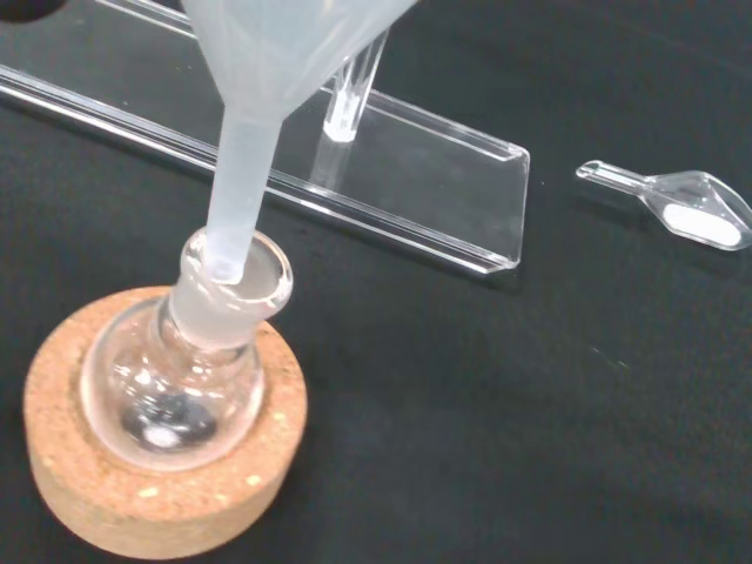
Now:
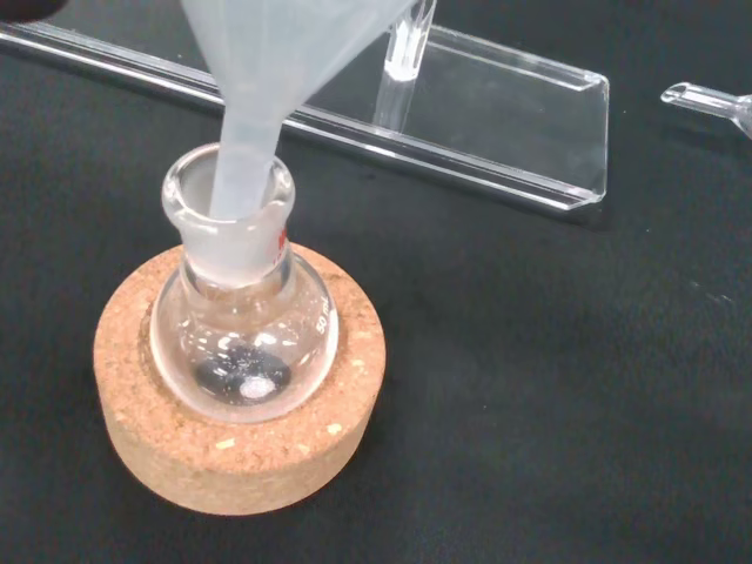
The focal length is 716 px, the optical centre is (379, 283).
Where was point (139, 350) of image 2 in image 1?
[68, 397]
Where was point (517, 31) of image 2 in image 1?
[450, 100]
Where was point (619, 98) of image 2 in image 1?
[538, 170]
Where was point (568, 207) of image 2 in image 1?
[485, 271]
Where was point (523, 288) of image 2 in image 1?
[440, 346]
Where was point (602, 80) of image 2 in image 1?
[523, 153]
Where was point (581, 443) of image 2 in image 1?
[483, 496]
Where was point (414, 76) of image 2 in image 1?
[351, 138]
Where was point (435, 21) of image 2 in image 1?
[374, 87]
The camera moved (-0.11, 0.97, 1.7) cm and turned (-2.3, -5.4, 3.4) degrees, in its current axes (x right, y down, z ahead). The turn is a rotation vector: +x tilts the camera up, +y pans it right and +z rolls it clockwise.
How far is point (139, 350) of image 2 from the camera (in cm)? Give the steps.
Match in image 1: (68, 397)
Lens distortion: small
Without the rotation = (68, 397) rotated by (2.3, 5.4, -3.4) degrees = (153, 380)
Shift in y = 380 - 350 = 30 px
Pixels from centre = 380 - 283 = 97 px
Depth = (focal length × move down - pixels from centre × move ahead) / shift = (716 × 0.97 - 97 × 1.7) / 30 = (694.52 - 164.9) / 30 = 529.62 / 30 = 17.7 cm
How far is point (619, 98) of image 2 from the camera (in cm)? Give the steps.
Match in image 1: (538, 170)
Lens distortion: small
Without the rotation = (538, 170) rotated by (2.3, 5.4, -3.4) degrees = (604, 125)
Shift in y = 125 - 98 = 27 px
Pixels from centre = 125 - 283 = -158 px
Depth = (focal length × move down - pixels from centre × move ahead) / shift = (716 × 0.97 - (-158) × 1.7) / 27 = (694.52 - (-268.6)) / 27 = 963.12 / 27 = 35.7 cm
